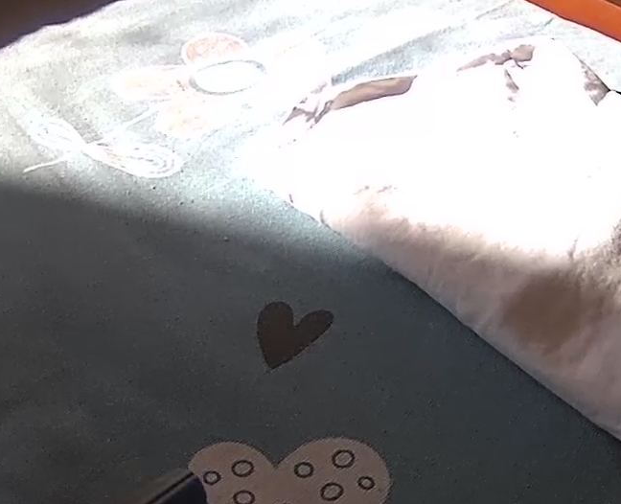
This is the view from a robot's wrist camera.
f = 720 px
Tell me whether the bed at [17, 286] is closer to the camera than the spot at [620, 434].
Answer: no
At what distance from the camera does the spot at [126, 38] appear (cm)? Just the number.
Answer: 55.1
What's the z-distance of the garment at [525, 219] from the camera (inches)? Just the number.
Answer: 14.9
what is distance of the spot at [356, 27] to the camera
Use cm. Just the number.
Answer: 56.3
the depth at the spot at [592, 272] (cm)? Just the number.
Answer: 34.8
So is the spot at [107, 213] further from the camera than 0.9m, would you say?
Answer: no
